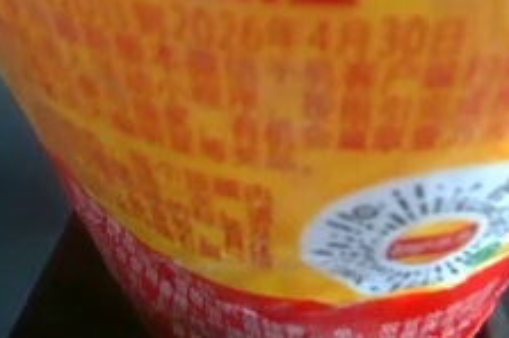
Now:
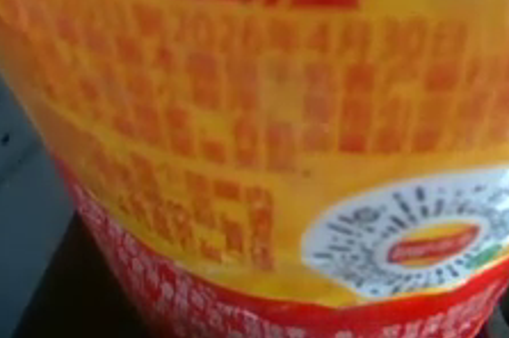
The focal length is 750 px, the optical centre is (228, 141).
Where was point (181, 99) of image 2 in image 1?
on the gripper
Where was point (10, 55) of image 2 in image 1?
on the gripper
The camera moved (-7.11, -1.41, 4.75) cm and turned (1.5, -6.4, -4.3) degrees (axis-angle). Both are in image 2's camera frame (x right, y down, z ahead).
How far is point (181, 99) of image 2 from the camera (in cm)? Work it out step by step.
In image 1: it moves with the camera, so can't triangulate
Depth by eye ~ 4.3 cm
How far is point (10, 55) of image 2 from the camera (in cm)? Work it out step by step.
In image 1: it moves with the camera, so can't triangulate
Depth by eye ~ 4.9 cm
